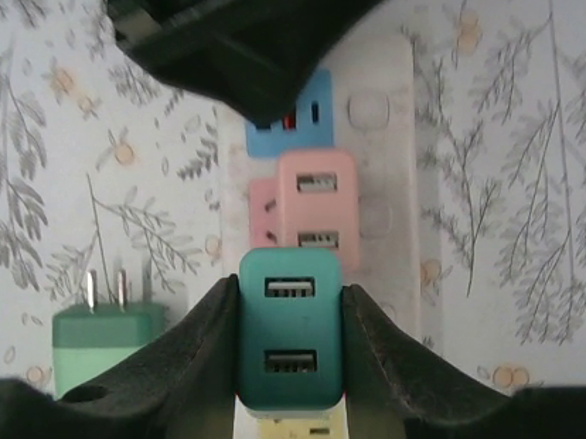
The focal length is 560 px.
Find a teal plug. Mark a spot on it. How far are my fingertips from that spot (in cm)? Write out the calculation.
Where the fingertips would meet: pixel (292, 294), depth ≈ 14.9 cm
Teal plug: pixel (289, 360), depth ≈ 13.1 cm
Ahead = object depth − fingertip depth = 13.1 − 14.9 = -1.8 cm
Right of the fingertips ≈ 0.0 cm
Down from the fingertips ≈ 1.3 cm
Straight-line distance = √(ahead² + right² + down²) = √((-1.8)² + 0.0² + 1.3²) = 2.2 cm
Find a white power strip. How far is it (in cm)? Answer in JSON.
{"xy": [388, 156], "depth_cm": 23.1}
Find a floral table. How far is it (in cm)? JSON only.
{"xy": [551, 169], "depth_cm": 24.9}
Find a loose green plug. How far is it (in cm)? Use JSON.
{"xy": [105, 336], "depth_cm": 22.2}
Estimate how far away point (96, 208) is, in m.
0.248
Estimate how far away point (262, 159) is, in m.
0.219
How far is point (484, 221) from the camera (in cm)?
24.9
